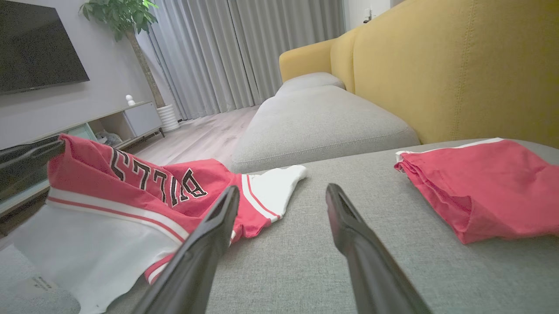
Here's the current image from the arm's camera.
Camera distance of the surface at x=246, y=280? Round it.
0.20 m
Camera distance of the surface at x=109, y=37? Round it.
2.61 m
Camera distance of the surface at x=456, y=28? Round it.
0.42 m
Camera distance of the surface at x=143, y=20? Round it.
2.49 m
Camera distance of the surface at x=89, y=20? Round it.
2.36 m
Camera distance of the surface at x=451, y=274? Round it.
0.17 m
